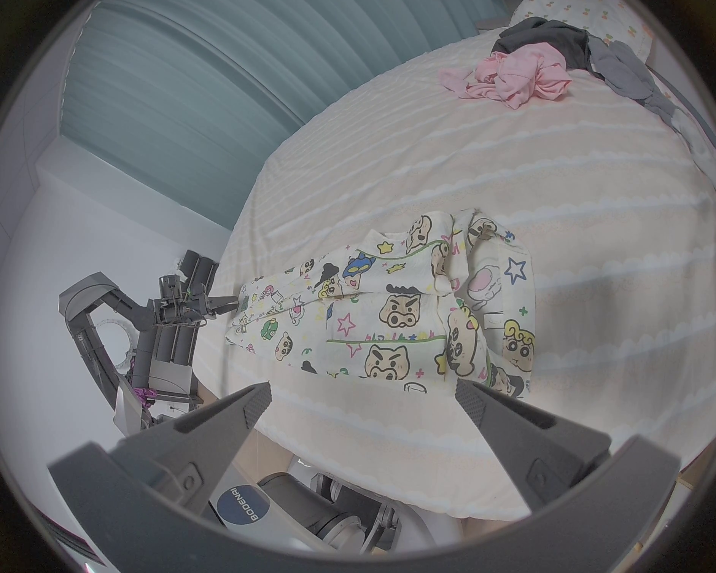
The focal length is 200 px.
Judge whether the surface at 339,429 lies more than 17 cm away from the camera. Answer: yes
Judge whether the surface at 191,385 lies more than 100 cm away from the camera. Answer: yes
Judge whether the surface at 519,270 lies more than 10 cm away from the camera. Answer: yes
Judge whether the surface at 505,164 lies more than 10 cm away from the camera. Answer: yes
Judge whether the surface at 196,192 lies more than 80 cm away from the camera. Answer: yes
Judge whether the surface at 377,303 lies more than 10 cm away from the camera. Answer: yes
